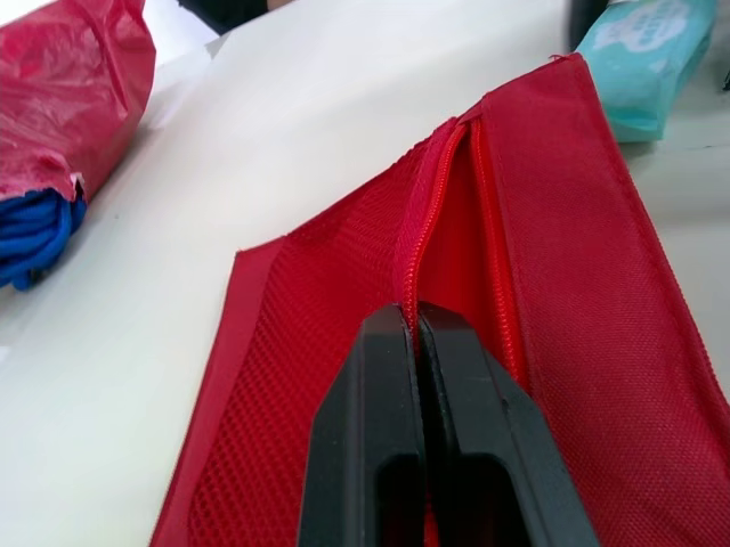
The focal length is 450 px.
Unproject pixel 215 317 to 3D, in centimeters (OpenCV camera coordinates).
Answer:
(-7.2, 2.0, 20.9)

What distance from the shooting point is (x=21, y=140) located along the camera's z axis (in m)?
0.30

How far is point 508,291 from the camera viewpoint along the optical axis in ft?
0.34

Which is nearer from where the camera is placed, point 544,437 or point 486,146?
point 544,437

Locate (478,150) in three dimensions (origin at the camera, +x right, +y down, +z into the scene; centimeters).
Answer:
(3.0, -3.5, 12.3)

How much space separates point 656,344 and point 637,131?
0.344 ft

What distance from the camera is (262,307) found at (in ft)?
0.61

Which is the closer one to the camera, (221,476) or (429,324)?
(429,324)

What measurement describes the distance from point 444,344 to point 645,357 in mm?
49

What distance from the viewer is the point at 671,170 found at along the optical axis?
0.512 feet

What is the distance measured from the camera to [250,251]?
216 millimetres

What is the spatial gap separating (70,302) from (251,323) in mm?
177

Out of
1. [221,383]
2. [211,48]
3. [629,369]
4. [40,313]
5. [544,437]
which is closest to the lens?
[544,437]

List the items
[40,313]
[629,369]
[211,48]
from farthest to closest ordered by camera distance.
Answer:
1. [211,48]
2. [40,313]
3. [629,369]

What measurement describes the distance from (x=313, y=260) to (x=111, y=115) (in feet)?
0.95

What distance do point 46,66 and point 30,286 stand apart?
171 millimetres

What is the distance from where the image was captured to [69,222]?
0.32 metres

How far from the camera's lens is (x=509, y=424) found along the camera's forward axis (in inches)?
2.39

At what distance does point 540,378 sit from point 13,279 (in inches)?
14.45

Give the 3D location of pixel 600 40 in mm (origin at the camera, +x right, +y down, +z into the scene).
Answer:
(93, -94, 176)

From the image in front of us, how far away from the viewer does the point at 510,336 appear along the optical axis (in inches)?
3.84

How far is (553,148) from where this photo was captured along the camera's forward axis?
0.13 meters

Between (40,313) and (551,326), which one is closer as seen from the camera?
(551,326)
